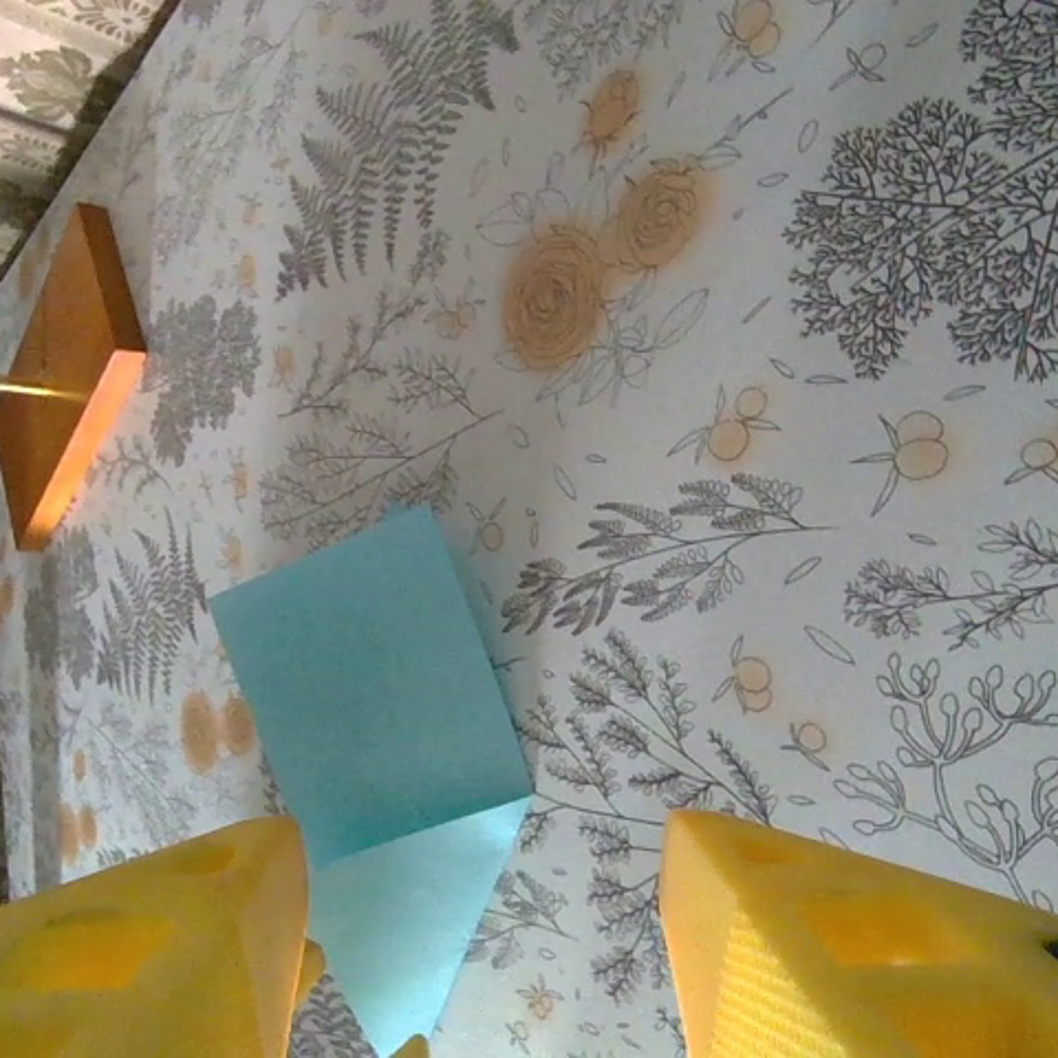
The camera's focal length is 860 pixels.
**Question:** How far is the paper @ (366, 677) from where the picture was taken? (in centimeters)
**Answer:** 29.2

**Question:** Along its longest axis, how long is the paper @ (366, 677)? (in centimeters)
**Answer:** 15.2

